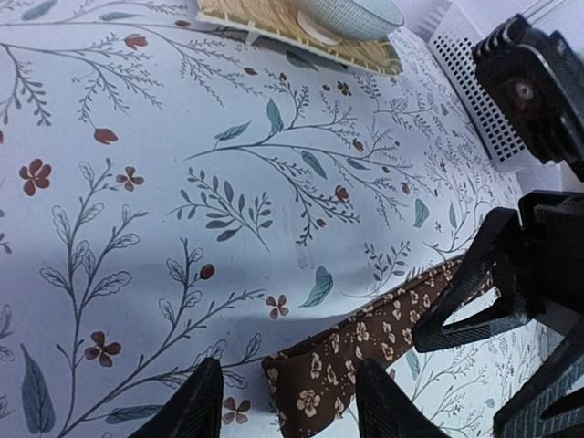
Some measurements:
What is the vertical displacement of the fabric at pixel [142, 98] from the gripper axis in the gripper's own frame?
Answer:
up by 8.0 centimeters
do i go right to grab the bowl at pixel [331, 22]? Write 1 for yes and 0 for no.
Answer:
1
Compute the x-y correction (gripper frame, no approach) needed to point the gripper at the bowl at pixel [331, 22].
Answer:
right by 3.2 centimeters, up by 13.2 centimeters
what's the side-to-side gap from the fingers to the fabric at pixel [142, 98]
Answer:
left by 8.0 centimeters
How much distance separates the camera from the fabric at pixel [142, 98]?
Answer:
14.7 centimeters
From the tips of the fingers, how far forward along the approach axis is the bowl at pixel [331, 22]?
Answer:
19.1 centimeters
